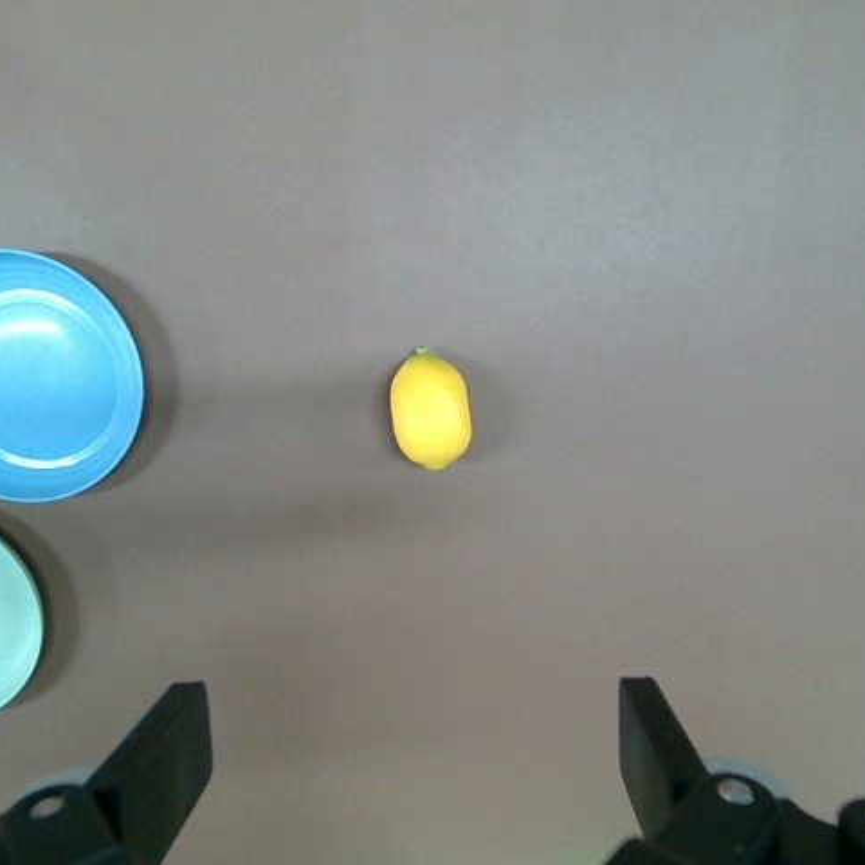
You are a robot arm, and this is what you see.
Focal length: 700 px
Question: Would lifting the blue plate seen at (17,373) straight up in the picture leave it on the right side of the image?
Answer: No

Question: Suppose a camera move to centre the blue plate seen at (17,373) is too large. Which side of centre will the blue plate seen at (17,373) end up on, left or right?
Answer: Right

